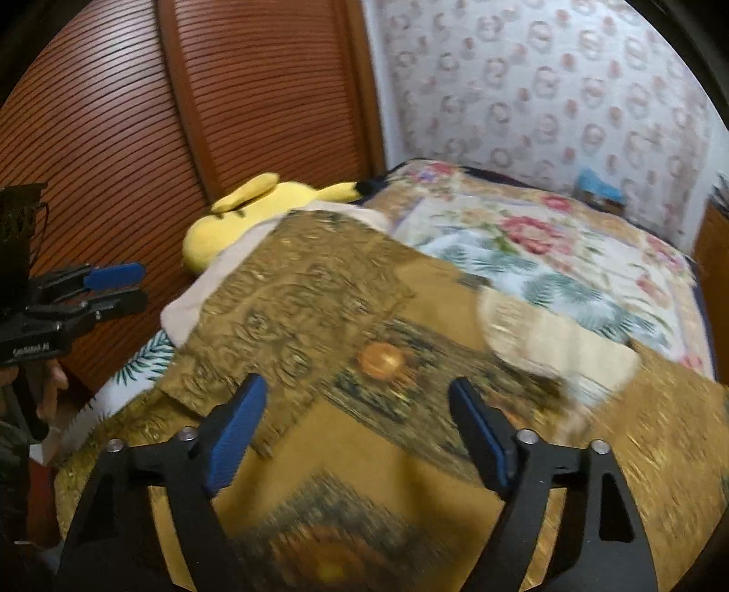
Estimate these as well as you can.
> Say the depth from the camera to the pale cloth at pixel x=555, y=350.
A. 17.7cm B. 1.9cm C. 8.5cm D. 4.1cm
A
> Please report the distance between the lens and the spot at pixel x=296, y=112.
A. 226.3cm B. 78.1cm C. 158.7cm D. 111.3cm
B
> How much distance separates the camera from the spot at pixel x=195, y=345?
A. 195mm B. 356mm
A
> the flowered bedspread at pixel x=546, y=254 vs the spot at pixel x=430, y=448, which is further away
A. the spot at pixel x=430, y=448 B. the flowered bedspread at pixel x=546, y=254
B
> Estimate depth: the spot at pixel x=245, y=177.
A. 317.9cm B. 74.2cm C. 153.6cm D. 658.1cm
B
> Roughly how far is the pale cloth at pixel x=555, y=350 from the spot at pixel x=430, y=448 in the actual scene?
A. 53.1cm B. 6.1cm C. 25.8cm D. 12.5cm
D
